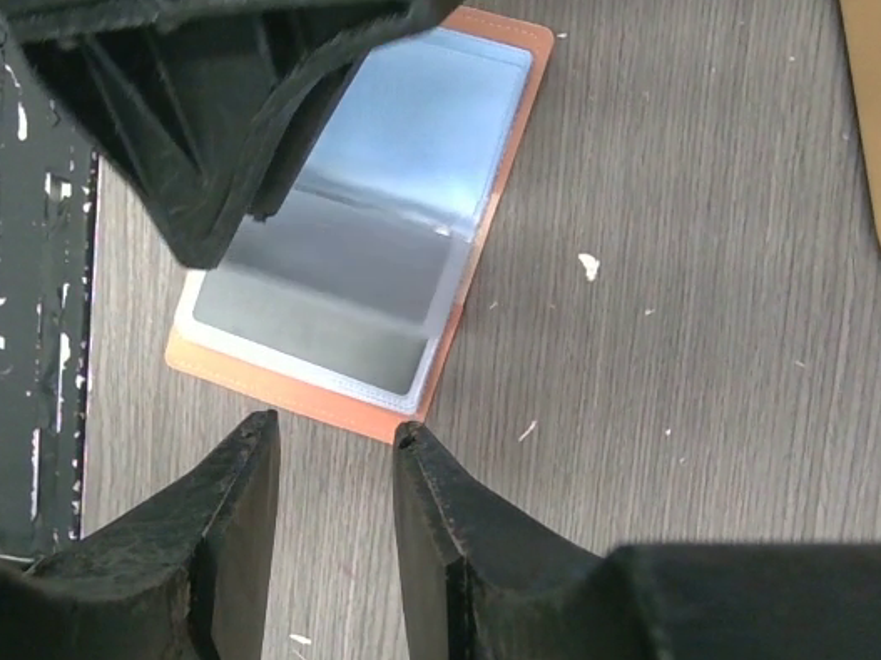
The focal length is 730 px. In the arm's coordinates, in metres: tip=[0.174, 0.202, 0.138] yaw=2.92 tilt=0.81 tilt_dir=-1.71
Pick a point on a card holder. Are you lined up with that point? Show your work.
Card holder: pixel (313, 326)
Where the gripper would land if it went straight down: (367, 378)
Error right in the image ≈ -0.020 m
Error up in the image ≈ 0.019 m
Image right, in the arm's axes = (cos(yaw), sin(yaw)) = (cos(2.92), sin(2.92)) = (-0.976, 0.220)
Image up, in the arm's axes = (-sin(yaw), cos(yaw)) = (-0.220, -0.976)
Move = error right × image right + error up × image up = -0.020 × (-0.976, 0.220) + 0.019 × (-0.220, -0.976) = (0.015, -0.023) m
New position = tip + move = (0.174, 0.202) + (0.015, -0.023) = (0.189, 0.179) m
Length of the move = √(0.015² + (-0.023)²) = 0.027 m
Lined up (within 0.02 m)? 0.027 ≥ 0.02, so no
